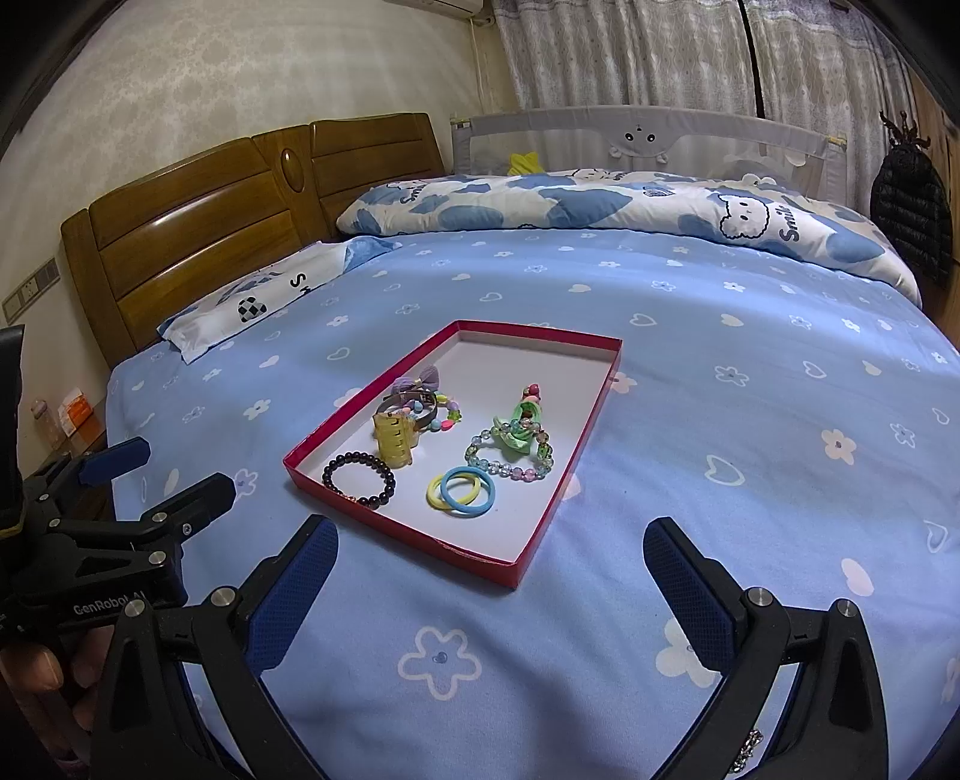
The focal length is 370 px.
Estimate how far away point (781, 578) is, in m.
0.159
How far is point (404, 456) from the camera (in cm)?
29.1
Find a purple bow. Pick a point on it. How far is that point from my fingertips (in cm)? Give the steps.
Where the fingertips would meet: at (490, 514), depth ≈ 12.9 cm
Purple bow: at (428, 380), depth ≈ 37.0 cm
Forward = object depth - fingertip depth = 37.0 - 12.9 = 24.1 cm
Right of the fingertips ≈ -6.1 cm
Down from the fingertips ≈ -6.8 cm
Distance = sqrt(forward^2 + right^2 + down^2) = sqrt(24.1^2 + (-6.1)^2 + (-6.8)^2) = 25.8 cm
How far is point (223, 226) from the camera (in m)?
0.872
